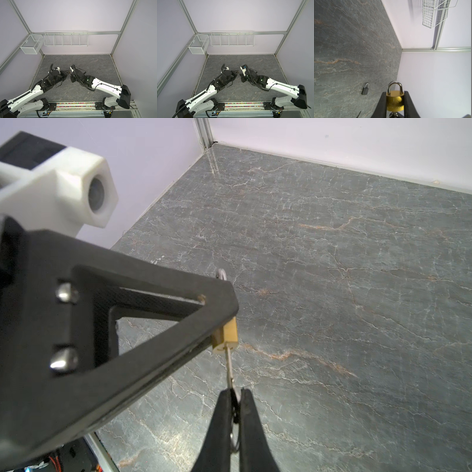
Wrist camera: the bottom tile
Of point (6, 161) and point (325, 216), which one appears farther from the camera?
point (325, 216)

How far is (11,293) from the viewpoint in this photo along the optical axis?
0.06 m

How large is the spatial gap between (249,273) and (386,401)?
0.28 metres

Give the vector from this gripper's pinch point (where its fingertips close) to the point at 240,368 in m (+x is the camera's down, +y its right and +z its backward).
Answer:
(0.063, 0.010, -0.230)

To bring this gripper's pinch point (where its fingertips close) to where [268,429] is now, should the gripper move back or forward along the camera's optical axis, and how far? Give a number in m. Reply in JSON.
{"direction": "forward", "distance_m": 0.187}

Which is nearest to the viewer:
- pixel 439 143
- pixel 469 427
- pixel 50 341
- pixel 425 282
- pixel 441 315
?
pixel 50 341

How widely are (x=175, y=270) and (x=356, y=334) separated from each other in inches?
12.49

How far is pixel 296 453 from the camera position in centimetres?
26.6

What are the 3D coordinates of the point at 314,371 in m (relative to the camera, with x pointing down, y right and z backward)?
(0.107, 0.118, -0.302)

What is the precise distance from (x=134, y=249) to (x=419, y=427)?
0.61 m

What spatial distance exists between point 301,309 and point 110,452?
14.57 inches

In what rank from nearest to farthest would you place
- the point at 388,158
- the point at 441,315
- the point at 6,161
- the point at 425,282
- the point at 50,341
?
the point at 50,341 < the point at 6,161 < the point at 441,315 < the point at 425,282 < the point at 388,158

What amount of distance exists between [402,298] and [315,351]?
0.531ft

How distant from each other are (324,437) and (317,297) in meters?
0.19

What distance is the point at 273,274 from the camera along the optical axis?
0.39 m

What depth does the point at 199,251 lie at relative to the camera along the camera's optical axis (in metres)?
0.45

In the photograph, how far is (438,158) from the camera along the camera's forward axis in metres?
0.39

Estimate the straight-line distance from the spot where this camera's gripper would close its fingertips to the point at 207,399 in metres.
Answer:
0.25

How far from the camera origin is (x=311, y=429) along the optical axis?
27.4cm

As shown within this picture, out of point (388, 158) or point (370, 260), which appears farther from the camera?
point (388, 158)

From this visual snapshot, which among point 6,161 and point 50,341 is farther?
point 6,161

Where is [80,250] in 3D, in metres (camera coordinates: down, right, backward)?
(-0.016, -0.059, -0.074)

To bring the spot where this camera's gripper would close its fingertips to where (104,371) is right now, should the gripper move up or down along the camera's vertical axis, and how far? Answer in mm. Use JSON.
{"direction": "up", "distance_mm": 24}

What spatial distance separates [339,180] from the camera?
459mm

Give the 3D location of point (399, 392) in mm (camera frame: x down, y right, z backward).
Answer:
(122, 218, -272)

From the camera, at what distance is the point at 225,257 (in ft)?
1.41

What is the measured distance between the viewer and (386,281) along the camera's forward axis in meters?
0.34
